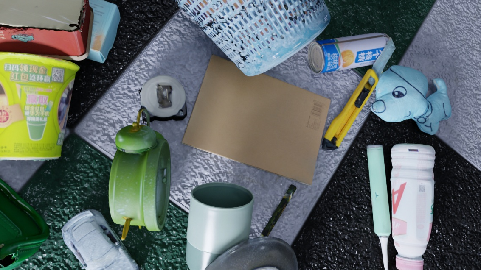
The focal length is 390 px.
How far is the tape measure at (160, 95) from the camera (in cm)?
56.2
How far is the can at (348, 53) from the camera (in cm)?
65.1
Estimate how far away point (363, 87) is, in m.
0.626
